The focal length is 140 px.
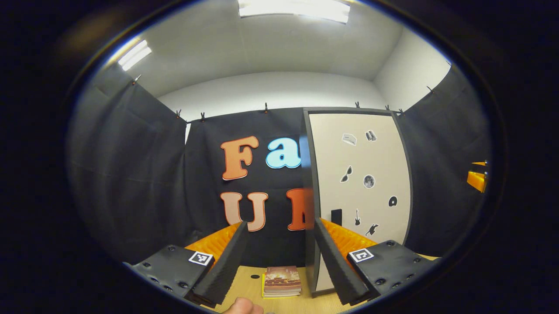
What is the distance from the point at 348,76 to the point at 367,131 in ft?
6.84

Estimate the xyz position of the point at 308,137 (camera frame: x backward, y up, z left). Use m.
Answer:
(-0.426, 0.072, -0.095)

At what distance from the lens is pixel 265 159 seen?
0.85 metres

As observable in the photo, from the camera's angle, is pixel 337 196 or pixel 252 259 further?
pixel 252 259

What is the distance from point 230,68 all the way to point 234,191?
200.9cm

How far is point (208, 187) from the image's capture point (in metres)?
0.83

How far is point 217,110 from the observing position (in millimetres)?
1646

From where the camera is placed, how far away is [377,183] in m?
0.35

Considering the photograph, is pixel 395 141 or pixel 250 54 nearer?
pixel 395 141

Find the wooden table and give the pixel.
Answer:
[251,284]

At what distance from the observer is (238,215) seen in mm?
754

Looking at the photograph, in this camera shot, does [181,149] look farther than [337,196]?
Yes

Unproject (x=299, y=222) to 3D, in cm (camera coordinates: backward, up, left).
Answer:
(-70.4, -41.7, -11.7)

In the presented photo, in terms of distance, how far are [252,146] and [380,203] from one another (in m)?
0.79

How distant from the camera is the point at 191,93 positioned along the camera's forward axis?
1.71 meters

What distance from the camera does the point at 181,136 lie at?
88.7cm

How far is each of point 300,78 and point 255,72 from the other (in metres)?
0.72

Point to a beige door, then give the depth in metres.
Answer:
[357,174], 0.365 metres

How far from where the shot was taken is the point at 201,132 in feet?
3.16

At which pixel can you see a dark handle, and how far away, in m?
(336, 216), 0.337 m
